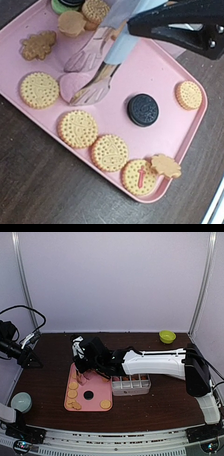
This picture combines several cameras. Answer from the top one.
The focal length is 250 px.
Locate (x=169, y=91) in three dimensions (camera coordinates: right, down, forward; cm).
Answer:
(9.0, -3.3, 38.1)

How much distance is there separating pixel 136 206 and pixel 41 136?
0.153 meters

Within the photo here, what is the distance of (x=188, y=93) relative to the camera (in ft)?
1.255

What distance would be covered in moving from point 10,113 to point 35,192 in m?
0.100

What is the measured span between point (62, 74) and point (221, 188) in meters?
0.306

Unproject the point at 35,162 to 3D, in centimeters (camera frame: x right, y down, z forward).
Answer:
(-9.0, 5.9, 28.0)

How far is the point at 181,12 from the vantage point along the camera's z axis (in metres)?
0.150

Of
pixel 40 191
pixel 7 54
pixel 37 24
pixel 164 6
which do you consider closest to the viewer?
pixel 164 6

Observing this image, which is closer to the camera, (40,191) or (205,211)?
(40,191)

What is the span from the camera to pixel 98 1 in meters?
0.361

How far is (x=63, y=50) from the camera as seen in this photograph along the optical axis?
0.331 m

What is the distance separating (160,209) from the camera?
1.051ft

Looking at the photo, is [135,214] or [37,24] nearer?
[135,214]

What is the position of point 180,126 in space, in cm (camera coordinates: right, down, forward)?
(10.5, 2.2, 37.0)

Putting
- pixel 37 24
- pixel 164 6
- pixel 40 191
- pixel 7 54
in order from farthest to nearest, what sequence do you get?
pixel 37 24 > pixel 7 54 > pixel 40 191 > pixel 164 6

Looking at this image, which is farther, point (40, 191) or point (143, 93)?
point (143, 93)

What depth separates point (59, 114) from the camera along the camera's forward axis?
30.3 centimetres

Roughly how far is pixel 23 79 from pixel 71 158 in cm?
11.3

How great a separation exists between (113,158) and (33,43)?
7.12 inches

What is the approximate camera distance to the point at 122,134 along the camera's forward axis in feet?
1.076

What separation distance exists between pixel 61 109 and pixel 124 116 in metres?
0.087

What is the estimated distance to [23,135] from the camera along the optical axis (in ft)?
0.930

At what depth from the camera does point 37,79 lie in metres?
0.297
